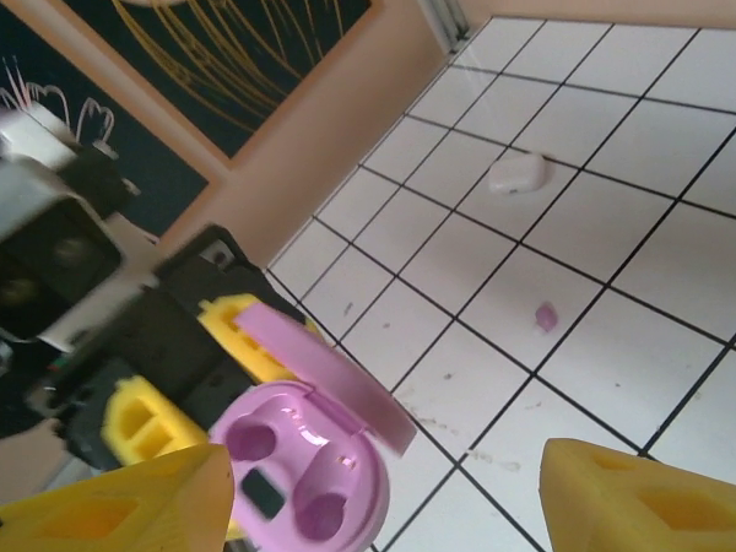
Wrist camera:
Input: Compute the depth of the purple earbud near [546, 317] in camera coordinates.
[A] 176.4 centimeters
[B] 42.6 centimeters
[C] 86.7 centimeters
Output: [B] 42.6 centimeters
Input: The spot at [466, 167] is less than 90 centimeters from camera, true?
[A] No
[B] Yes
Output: [B] Yes
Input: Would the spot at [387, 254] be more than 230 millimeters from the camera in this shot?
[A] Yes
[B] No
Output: [A] Yes
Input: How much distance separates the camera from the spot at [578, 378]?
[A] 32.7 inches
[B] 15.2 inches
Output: [B] 15.2 inches
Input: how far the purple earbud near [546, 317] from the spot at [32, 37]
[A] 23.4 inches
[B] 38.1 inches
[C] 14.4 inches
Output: [A] 23.4 inches
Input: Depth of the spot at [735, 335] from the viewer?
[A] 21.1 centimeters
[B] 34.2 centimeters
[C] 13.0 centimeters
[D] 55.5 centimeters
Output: [B] 34.2 centimeters
